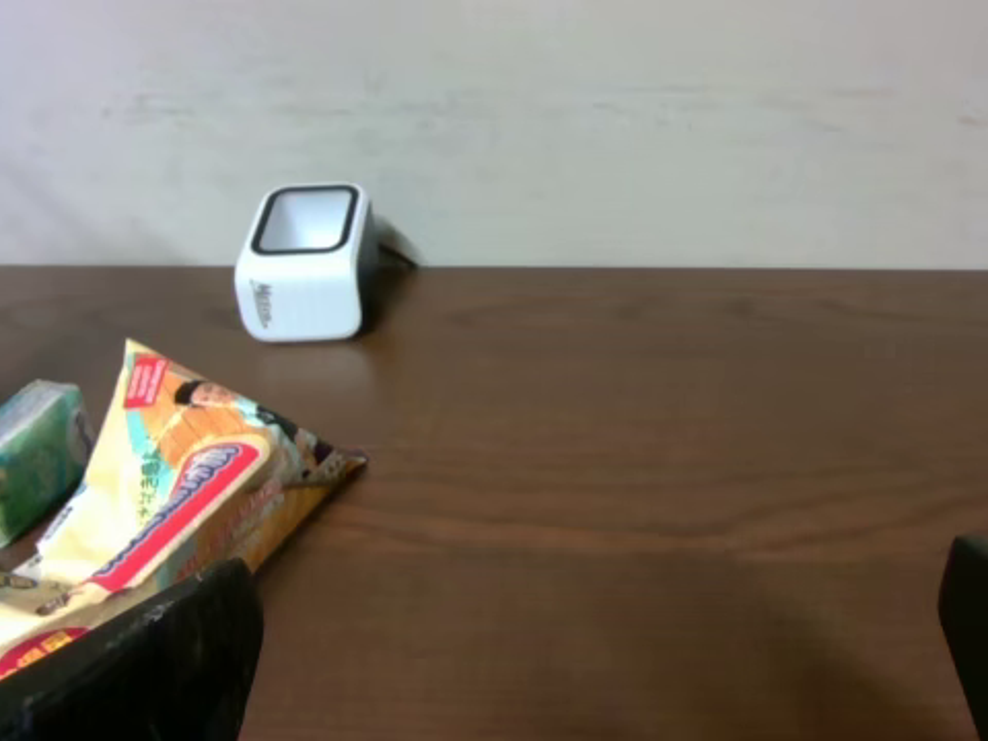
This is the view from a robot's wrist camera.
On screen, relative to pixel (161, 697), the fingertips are higher.
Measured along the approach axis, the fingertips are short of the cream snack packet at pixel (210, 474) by 166 millimetres.
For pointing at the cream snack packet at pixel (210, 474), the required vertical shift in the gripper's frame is down.
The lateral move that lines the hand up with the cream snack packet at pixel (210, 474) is 162 millimetres left.
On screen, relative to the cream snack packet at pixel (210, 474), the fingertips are lower.
